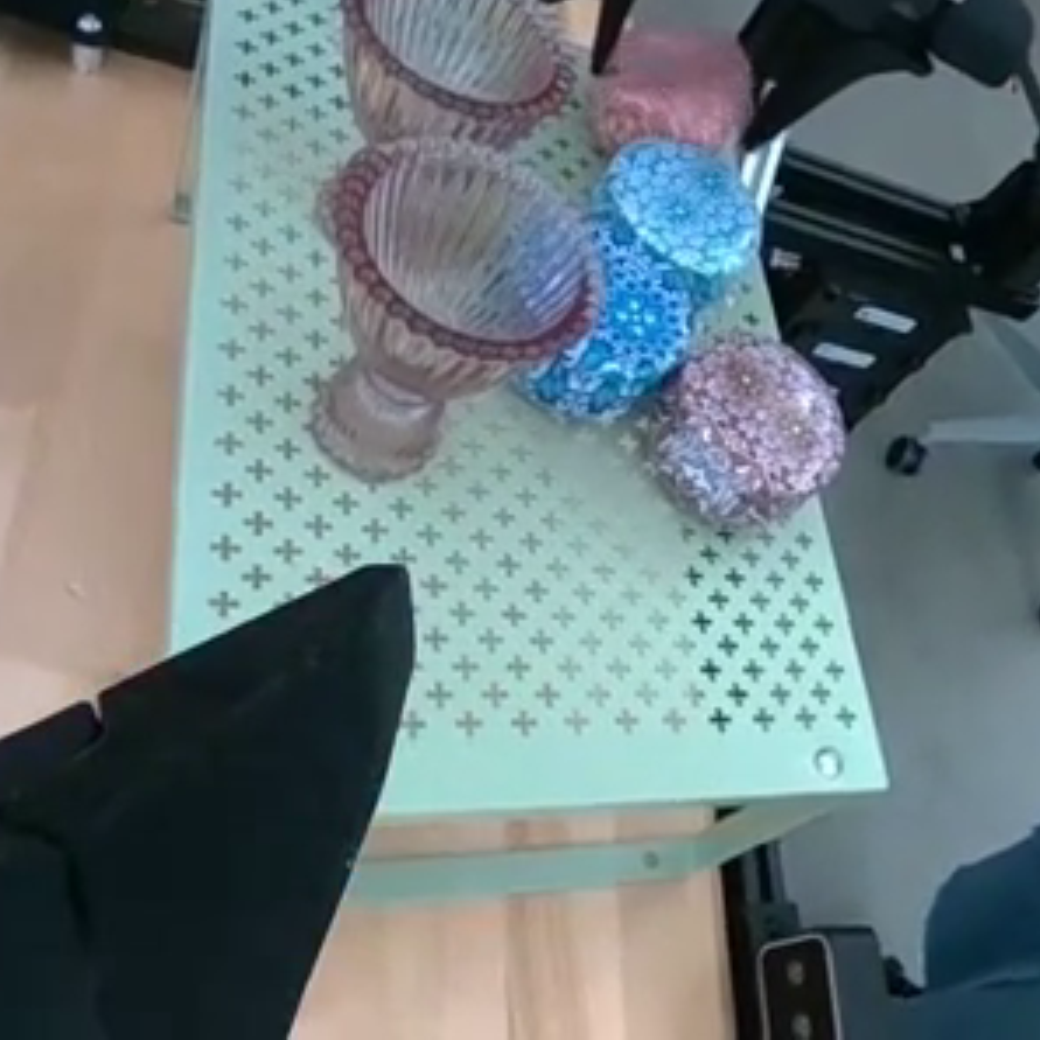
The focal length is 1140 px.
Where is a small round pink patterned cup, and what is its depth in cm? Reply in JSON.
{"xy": [460, 239], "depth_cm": 28.5}
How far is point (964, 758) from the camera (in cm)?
164.9
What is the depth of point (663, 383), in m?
0.375
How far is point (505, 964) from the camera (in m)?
0.411
